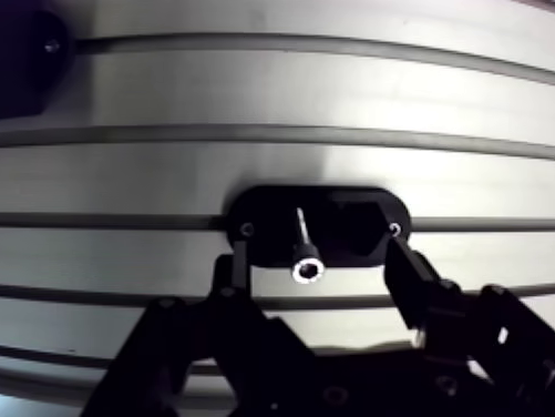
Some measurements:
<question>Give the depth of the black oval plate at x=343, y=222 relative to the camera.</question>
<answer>8.7 in</answer>
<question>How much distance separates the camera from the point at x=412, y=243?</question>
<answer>9.8 in</answer>
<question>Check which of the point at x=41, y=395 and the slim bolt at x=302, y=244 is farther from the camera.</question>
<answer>The point at x=41, y=395</answer>
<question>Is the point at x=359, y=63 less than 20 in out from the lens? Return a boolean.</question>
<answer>True</answer>
